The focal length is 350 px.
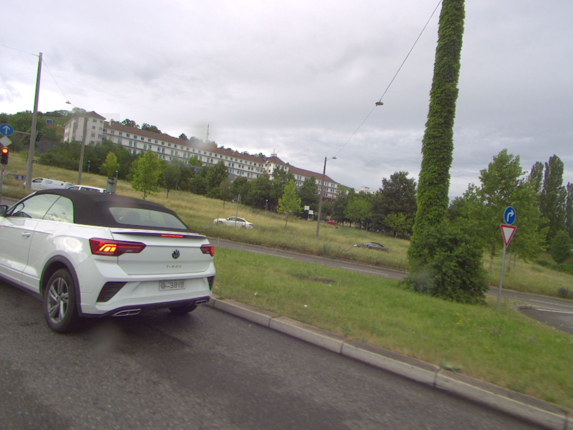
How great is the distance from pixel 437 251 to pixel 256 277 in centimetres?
661

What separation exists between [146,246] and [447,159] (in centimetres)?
1152

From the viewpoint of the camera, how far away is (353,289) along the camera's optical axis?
9324 mm

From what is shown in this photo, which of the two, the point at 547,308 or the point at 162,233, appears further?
the point at 547,308

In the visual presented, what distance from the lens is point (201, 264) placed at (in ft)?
14.5

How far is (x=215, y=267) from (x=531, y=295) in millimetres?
27611

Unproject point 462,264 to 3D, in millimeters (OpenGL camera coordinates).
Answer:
(6027, -1620, -11728)

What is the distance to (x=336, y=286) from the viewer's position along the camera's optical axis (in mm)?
9428

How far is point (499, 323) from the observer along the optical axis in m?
7.40

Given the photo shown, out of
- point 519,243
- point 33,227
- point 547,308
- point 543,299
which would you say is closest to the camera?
point 33,227

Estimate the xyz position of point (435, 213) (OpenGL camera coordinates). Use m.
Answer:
(5.31, 0.04, -12.28)

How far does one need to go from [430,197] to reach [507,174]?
2049 cm

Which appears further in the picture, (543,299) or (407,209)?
(407,209)

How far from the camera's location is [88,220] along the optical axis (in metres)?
4.08

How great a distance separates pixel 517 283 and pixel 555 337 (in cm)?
2196

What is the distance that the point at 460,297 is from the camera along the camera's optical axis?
11.1m

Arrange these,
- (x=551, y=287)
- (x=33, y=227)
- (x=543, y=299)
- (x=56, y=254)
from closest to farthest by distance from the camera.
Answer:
(x=56, y=254)
(x=33, y=227)
(x=543, y=299)
(x=551, y=287)

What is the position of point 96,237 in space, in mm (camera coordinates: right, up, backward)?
(-1993, -225, -3848)

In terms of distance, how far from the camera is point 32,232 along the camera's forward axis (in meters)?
4.46

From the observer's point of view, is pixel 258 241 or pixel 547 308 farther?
pixel 258 241

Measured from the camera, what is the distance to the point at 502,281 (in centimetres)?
2567

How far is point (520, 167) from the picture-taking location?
28603 millimetres

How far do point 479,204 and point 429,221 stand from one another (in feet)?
73.2
